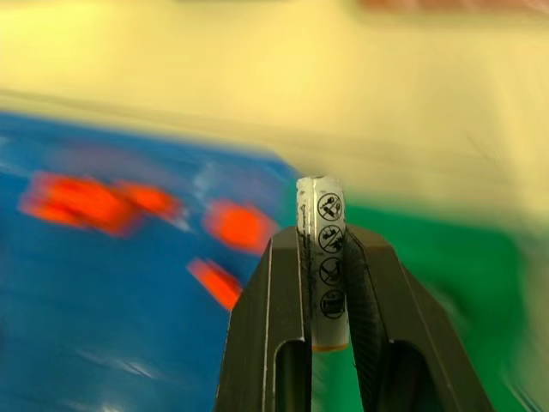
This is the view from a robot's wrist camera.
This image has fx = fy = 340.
### Report the depth value at the point at 497,148. Report lengths in cm. Tell me briefly.
It's roughly 26 centimetres from the lens.

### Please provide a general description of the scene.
A pair of dark gripper jaws holds a slender, light-coloured battery marked with a column of black circular symbols. Behind it, out of focus, are a blue area with several orange objects on it and a green area beside it. A pale yellowish surface fills the upper part of the view.

### Of the two, the battery @ 322,263 and the point at 186,212, which one is farther back? Tell me briefly.
The point at 186,212.

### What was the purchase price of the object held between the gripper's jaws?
The purchase price cannot be determined from the photo.

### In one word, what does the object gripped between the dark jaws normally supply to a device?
Electricity

